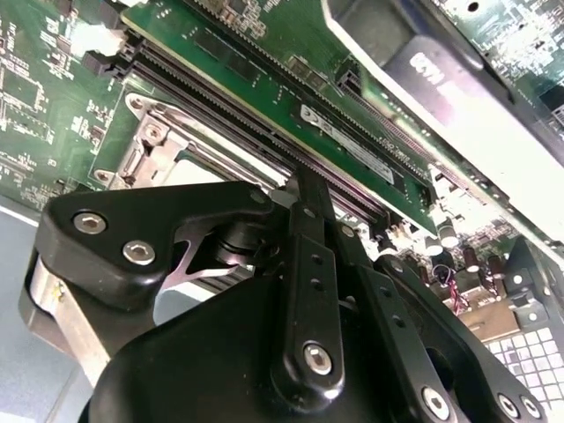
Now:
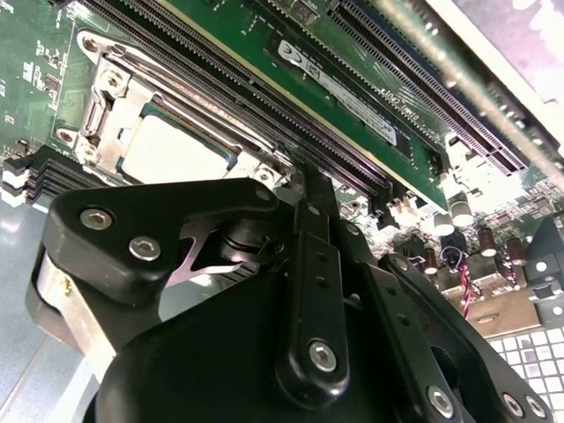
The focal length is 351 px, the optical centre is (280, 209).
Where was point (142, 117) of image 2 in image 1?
[176, 161]
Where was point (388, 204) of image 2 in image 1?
[386, 230]
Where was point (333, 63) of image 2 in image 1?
[340, 118]
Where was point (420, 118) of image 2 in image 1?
[411, 159]
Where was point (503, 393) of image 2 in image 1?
on the gripper
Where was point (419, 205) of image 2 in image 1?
[412, 231]
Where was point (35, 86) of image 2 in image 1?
[81, 136]
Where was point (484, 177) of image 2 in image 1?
[465, 205]
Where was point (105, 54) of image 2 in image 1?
[148, 111]
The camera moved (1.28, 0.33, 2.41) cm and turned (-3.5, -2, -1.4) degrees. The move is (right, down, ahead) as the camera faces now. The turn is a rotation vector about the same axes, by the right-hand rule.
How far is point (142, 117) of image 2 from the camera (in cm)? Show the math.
Match in image 1: (176, 161)
Lens distortion: small
With the camera's turn undone = (176, 161) rotated by (3.5, 2, 1.4) degrees = (190, 137)
Disparity in x = 190 - 142 = 48 px
Pixels from centre = 190 - 280 = -90 px
Depth = (focal length * move right - pixels from centre * move ahead) / disparity = (351 * 1.28 - (-90) * 2.41) / 48 = (449.28 - (-216.9)) / 48 = 666.18 / 48 = 13.9 cm
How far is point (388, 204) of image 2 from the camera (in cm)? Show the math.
Match in image 1: (386, 230)
Lens distortion: small
With the camera's turn undone = (386, 230) rotated by (3.5, 2, 1.4) degrees = (399, 211)
Disparity in x = 399 - 388 = 11 px
Pixels from centre = 399 - 280 = 119 px
Depth = (focal length * move right - pixels from centre * move ahead) / disparity = (351 * 1.28 - 119 * 2.41) / 11 = (449.28 - 286.79) / 11 = 162.49 / 11 = 14.8 cm
